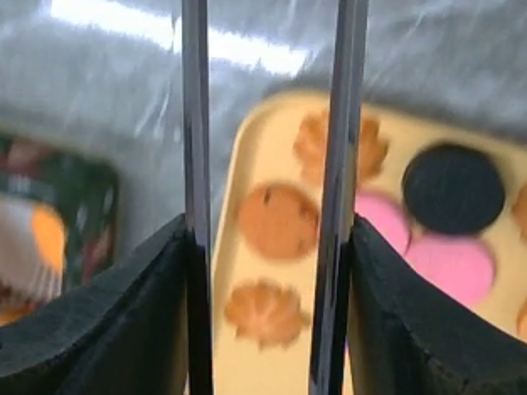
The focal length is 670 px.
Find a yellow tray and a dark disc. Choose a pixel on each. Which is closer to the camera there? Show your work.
Yellow tray: at (260, 390), depth ~ 38.8 cm
Dark disc: at (452, 185), depth ~ 29.8 cm
Depths: 29.8 < 38.8
Answer: dark disc
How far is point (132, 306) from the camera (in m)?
0.092
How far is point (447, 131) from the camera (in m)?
0.296
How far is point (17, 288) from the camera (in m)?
0.371
